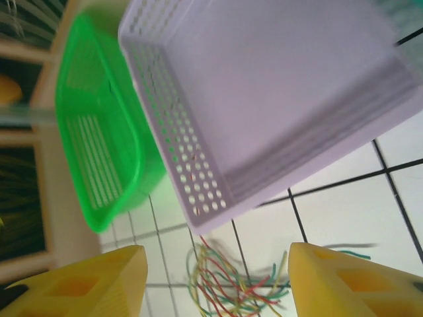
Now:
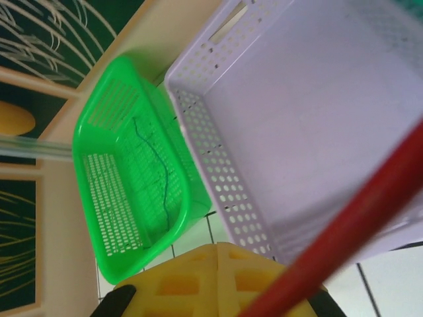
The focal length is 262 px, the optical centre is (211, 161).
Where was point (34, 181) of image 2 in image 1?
[31, 146]
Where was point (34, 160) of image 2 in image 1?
[29, 126]
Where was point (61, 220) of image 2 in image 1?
[61, 181]
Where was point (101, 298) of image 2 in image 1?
[102, 247]
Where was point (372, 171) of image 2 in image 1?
[307, 112]
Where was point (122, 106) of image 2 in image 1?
[96, 66]
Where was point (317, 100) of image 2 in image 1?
[260, 42]
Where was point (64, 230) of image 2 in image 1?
[65, 190]
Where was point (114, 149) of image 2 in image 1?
[96, 110]
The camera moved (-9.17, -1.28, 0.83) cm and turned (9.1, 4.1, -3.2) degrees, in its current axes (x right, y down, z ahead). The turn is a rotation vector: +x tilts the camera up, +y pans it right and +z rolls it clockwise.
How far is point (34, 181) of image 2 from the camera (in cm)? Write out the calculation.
Match in image 1: (31, 146)
Lens distortion: small
With the camera's turn undone = (31, 146) rotated by (-9.1, -4.1, 3.2) degrees = (2, 177)
Parallax in x = 2 - 34 = -32 px
Pixels from centre = 2 - 211 = -209 px
Depth = (focal length * move right - pixels from centre * move ahead) / parallax = (262 * (-9.17) - (-209) * 0.83) / (-32) = (-2402.54 - (-173.47)) / (-32) = -2229.07 / (-32) = 69.7 cm
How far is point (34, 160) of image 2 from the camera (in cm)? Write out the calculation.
Match in image 1: (29, 126)
Lens distortion: small
With the camera's turn undone = (29, 126) rotated by (-9.1, -4.1, 3.2) degrees = (3, 156)
Parallax in x = 3 - 34 = -31 px
Pixels from centre = 3 - 211 = -208 px
Depth = (focal length * move right - pixels from centre * move ahead) / parallax = (262 * (-9.17) - (-208) * 0.83) / (-31) = (-2402.54 - (-172.64)) / (-31) = -2229.9 / (-31) = 71.9 cm
